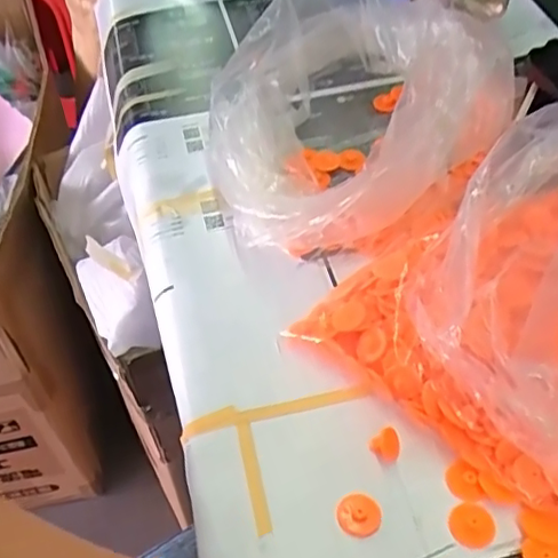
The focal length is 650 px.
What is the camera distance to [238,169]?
45.1 cm

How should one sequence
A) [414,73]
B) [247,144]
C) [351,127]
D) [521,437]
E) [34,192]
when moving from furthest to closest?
[34,192]
[351,127]
[247,144]
[414,73]
[521,437]

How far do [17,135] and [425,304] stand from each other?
712 mm

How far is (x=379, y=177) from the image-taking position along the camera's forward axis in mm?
396

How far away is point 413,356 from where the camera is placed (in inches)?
14.20

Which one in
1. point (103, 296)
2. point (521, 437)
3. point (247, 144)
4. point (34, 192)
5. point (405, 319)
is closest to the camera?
point (521, 437)

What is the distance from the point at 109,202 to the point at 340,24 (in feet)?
1.193

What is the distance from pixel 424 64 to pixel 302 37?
12.9cm

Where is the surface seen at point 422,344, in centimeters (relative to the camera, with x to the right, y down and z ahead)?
(8.0, 3.7, 36.4)

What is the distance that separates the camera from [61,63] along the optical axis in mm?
1662

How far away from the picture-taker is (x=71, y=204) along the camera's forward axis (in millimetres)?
803

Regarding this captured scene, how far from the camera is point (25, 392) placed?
81.4 centimetres

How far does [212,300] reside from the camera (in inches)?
17.25

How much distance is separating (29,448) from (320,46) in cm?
70.5

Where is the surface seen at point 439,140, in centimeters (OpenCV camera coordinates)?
(10.1, -8.7, 41.6)

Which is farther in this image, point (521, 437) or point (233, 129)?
point (233, 129)

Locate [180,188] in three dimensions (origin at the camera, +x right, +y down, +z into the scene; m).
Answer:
(-0.077, -0.070, 0.501)

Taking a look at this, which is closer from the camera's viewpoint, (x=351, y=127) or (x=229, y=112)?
(x=229, y=112)

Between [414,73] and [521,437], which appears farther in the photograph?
[414,73]

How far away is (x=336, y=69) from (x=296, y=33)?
6.5cm

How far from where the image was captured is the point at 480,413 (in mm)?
348

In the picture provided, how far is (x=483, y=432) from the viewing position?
342 millimetres

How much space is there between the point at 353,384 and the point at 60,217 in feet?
1.804
